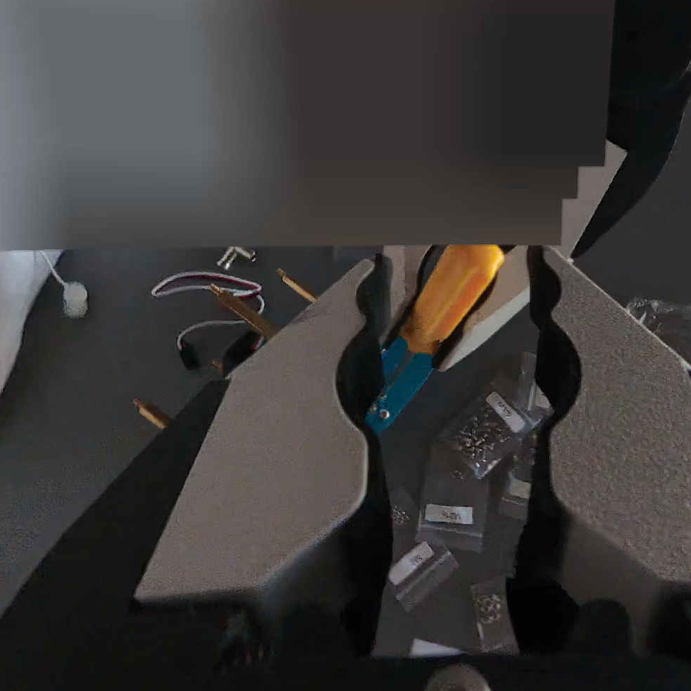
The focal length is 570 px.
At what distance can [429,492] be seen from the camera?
365 mm

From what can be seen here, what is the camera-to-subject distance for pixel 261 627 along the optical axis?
70 millimetres

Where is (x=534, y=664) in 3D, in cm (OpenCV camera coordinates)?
(1.8, 3.0, 5.2)

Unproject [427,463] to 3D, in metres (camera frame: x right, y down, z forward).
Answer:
(0.058, 0.075, 0.368)

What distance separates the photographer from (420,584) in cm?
35.9

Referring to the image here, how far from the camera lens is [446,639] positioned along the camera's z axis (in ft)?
1.16

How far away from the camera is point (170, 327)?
1.267 ft

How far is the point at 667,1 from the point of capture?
0.505ft

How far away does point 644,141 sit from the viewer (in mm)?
171

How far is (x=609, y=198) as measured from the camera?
0.18 metres

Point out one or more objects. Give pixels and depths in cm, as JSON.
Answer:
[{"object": "driver", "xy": [449, 296], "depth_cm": 16.9}, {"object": "bags", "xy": [479, 428], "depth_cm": 36.7}]
